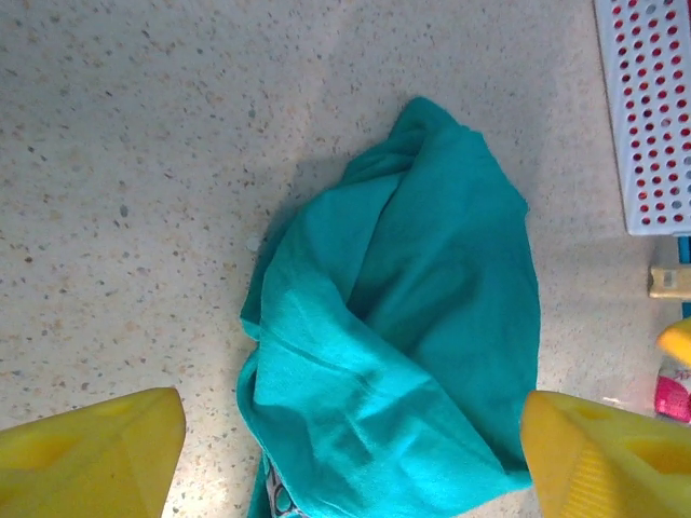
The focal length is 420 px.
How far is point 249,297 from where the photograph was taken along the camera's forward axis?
0.713 feet

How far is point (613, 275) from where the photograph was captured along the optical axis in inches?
18.60

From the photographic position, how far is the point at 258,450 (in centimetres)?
22.1

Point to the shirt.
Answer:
(410, 356)

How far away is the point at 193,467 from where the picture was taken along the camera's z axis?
0.662 feet

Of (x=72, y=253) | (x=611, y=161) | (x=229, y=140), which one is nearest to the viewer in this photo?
(x=72, y=253)

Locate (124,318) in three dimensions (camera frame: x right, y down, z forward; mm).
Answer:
(-99, 27, 188)

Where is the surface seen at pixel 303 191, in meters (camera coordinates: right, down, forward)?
(-0.024, -0.039, 0.245)

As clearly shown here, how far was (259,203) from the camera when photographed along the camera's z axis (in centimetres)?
22.9

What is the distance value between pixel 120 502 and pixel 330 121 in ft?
0.748

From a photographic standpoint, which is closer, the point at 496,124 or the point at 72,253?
the point at 72,253

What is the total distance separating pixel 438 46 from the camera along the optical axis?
31.9cm

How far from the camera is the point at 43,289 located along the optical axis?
0.562ft

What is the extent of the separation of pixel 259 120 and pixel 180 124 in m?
0.043

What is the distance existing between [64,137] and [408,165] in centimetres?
17.4

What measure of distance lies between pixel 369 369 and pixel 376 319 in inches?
1.60

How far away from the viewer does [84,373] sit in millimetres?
178
